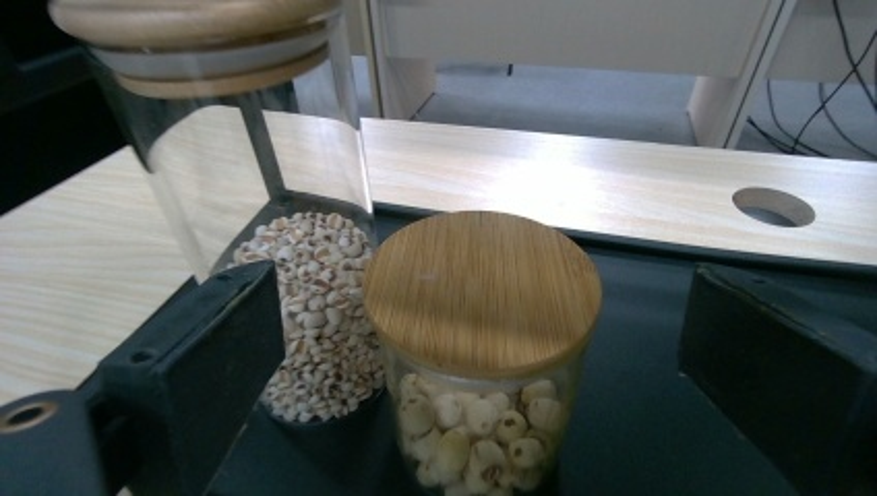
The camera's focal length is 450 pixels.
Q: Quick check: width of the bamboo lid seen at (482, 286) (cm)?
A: 7.4
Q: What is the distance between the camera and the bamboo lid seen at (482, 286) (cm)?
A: 14.6
